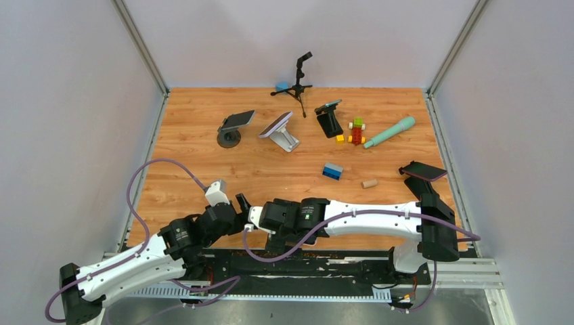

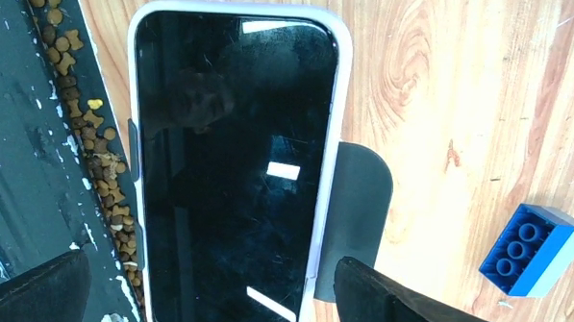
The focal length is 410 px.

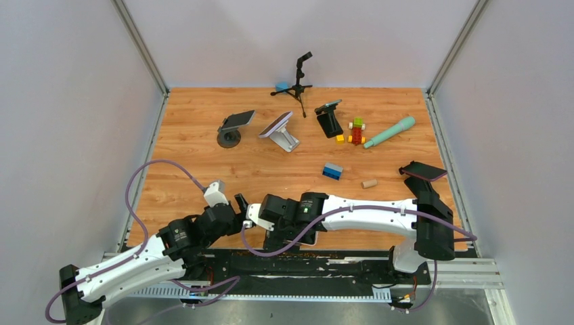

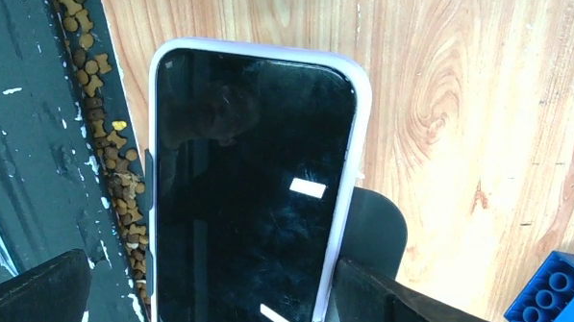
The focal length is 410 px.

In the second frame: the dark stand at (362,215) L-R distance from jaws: right: 2 in
